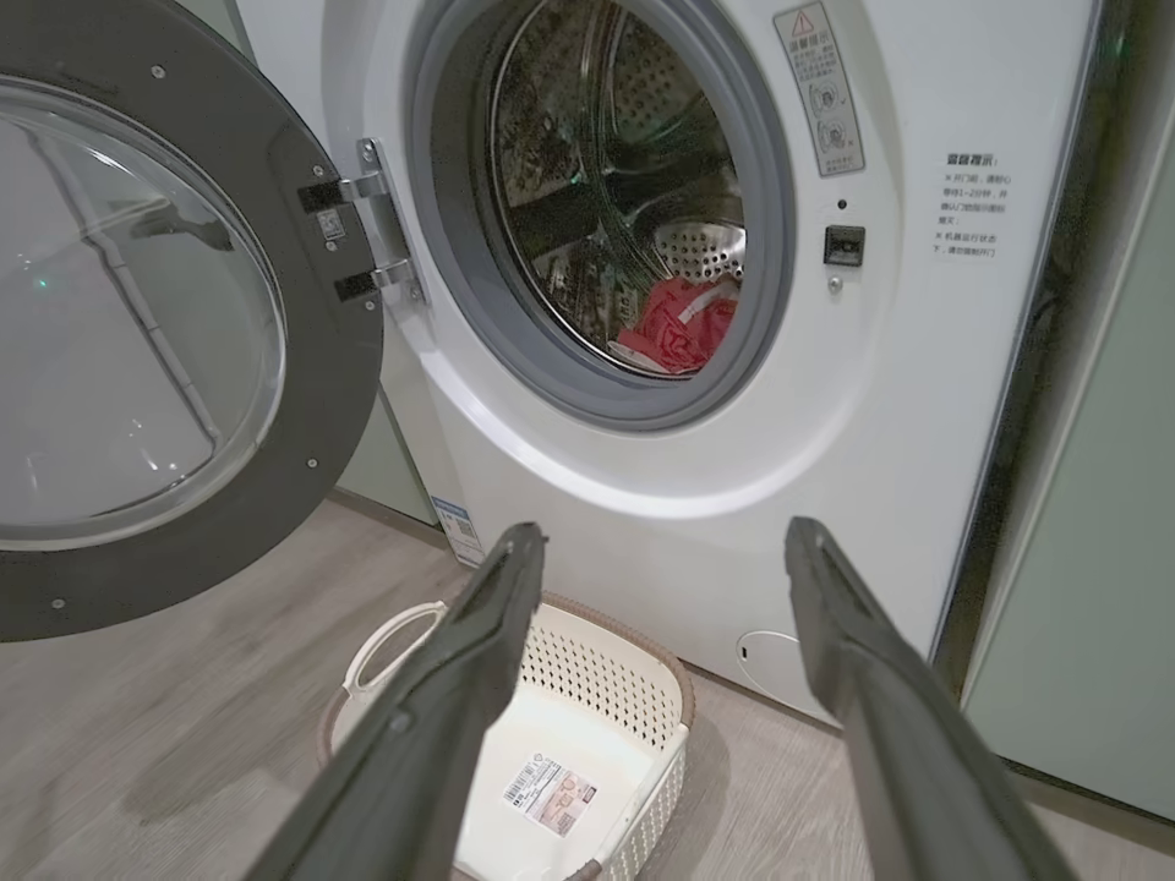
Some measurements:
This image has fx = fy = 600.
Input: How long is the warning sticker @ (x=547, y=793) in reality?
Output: Approx. 7.5 centimeters.
